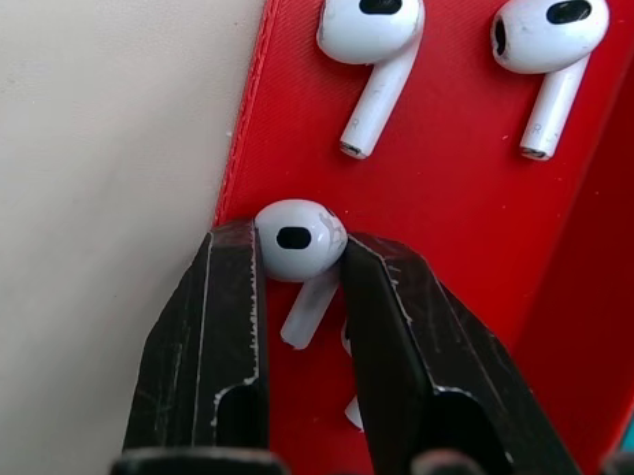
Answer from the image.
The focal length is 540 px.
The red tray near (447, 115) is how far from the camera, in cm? about 10 cm
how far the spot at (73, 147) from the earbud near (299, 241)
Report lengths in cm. about 5 cm
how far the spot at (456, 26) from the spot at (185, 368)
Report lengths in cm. about 8 cm
